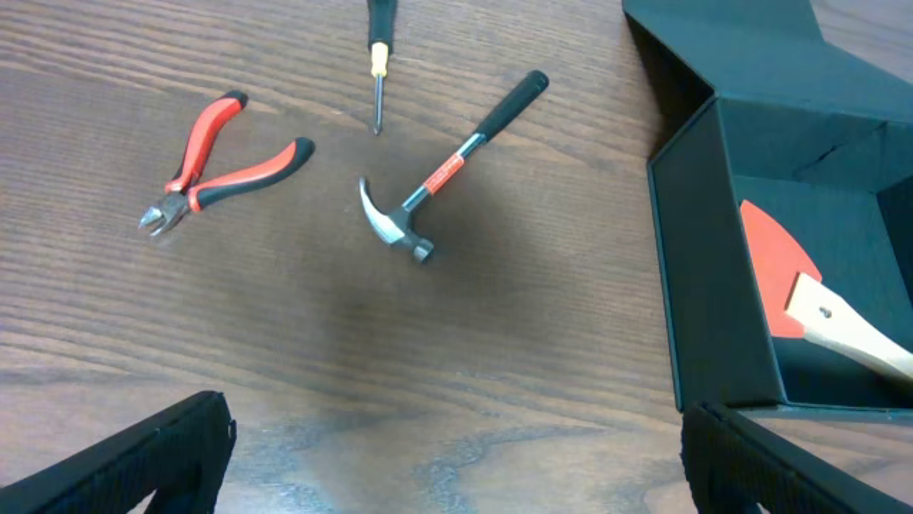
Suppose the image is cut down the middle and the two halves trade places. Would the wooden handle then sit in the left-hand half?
yes

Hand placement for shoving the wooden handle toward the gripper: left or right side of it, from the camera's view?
right

